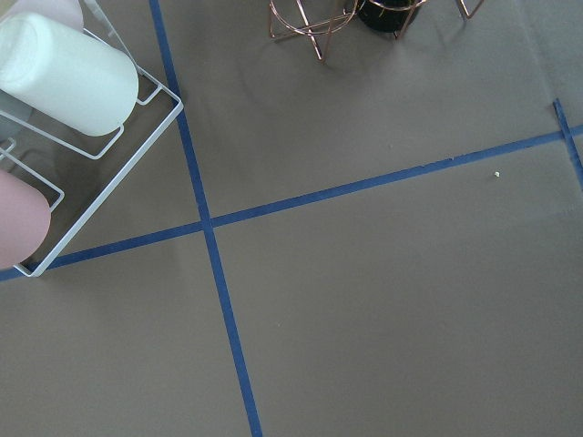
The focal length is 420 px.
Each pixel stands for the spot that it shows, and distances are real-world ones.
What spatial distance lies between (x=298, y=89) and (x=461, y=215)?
21.7cm

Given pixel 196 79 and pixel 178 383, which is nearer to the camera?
pixel 178 383

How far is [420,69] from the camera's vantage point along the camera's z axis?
0.46 m

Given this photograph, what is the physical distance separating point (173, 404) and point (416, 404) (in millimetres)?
236

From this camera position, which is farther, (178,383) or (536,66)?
(536,66)

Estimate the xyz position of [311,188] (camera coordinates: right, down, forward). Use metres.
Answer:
(0.021, -0.034, 0.438)

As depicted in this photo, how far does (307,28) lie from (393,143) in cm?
15.5

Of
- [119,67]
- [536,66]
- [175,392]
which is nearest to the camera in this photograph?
[119,67]

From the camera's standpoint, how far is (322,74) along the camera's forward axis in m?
0.46

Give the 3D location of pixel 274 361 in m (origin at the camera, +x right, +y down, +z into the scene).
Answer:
(-0.017, 0.138, 0.414)

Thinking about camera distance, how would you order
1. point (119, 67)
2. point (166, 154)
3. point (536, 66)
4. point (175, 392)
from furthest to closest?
point (536, 66), point (166, 154), point (175, 392), point (119, 67)

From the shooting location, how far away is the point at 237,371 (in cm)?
41.1

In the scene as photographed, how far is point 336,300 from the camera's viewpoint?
1.393 ft

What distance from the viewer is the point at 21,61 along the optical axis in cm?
28.4

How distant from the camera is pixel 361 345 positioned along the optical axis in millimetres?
420

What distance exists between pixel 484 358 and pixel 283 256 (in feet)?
0.74

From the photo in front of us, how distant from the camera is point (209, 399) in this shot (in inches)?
15.98

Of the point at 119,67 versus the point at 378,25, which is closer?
the point at 119,67

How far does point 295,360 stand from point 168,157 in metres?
0.24

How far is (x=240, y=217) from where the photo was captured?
431 millimetres

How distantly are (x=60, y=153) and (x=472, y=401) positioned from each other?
18.92 inches

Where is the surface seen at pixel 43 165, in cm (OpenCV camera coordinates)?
(-25.0, -5.6, 42.5)

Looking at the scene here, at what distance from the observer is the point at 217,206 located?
16.96 inches
